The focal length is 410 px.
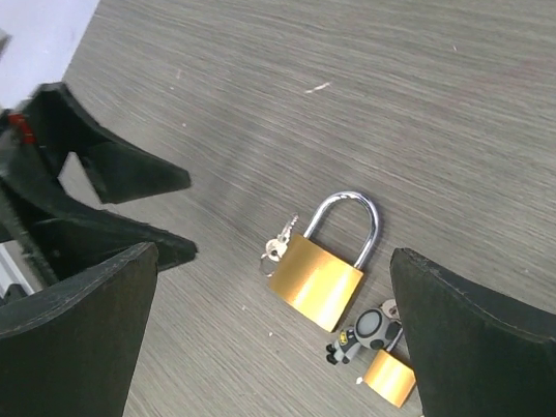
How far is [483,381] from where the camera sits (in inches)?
3.28

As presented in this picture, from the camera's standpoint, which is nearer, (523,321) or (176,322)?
(523,321)

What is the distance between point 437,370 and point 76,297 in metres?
0.094

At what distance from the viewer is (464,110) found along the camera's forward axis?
286 millimetres

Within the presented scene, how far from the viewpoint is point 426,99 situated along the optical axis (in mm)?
302

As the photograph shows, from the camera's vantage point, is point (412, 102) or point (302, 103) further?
point (302, 103)

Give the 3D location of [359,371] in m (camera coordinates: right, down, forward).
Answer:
(0.058, 0.116, 0.287)

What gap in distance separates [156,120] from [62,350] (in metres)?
0.408

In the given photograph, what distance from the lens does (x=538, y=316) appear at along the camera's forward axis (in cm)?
8.3

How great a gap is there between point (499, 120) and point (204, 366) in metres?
0.306

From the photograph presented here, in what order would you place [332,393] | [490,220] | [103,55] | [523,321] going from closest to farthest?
[523,321], [490,220], [332,393], [103,55]

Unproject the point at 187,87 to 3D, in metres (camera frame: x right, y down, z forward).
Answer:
(-0.099, -0.133, 0.446)

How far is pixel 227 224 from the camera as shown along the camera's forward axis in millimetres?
378

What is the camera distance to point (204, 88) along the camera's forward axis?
0.431 metres

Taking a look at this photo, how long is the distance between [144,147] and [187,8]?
0.172 metres

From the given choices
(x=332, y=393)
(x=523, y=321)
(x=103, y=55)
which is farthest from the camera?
(x=103, y=55)

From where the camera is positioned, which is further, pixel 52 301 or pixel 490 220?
pixel 490 220

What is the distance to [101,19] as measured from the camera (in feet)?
1.873

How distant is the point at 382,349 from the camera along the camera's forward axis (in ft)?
0.889

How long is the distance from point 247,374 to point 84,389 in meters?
0.256

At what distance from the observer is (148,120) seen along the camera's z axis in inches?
18.45

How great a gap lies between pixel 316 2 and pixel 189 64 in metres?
0.157

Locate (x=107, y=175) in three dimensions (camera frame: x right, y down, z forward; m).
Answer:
(-0.134, -0.026, 0.318)
